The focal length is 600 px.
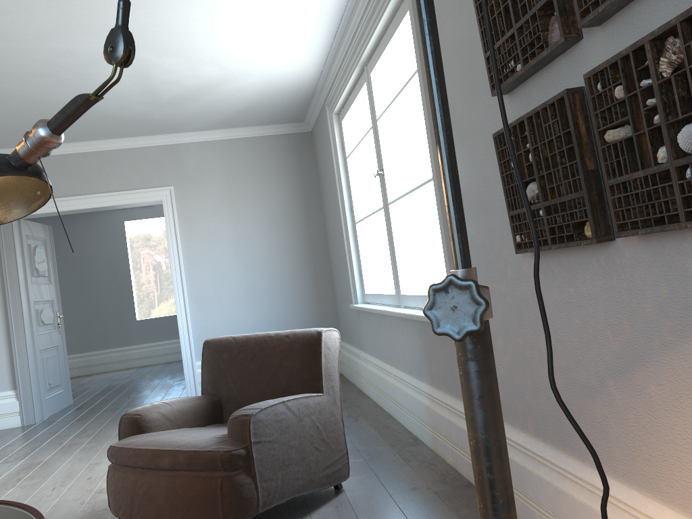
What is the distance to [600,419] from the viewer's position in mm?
1747

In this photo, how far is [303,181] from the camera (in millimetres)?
6528

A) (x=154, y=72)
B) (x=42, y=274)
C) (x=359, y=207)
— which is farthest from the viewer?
(x=42, y=274)

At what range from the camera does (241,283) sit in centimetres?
635

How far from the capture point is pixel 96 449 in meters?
4.46

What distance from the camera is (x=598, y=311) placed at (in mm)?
1688

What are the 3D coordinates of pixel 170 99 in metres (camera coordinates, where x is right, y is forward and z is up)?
(-1.51, 5.17, 1.34)

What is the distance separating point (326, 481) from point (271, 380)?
545mm

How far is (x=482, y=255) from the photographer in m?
2.43

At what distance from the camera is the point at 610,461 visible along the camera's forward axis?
172 centimetres

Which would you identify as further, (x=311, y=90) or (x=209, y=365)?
(x=311, y=90)

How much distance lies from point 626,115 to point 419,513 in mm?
1837

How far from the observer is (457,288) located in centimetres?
49

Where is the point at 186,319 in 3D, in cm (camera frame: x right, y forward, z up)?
(-165, 621, -67)

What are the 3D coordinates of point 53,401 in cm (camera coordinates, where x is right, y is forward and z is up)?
(-311, 638, -156)

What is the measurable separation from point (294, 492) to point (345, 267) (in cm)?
318

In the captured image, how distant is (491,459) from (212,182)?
20.1 feet

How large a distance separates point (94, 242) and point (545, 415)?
30.4 feet

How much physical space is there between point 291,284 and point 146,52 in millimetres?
2988

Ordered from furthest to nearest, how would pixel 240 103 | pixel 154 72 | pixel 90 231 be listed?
pixel 90 231
pixel 240 103
pixel 154 72

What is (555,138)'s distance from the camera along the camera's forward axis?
1.66 meters

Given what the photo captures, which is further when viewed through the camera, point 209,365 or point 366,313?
point 366,313

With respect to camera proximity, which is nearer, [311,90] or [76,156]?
[311,90]
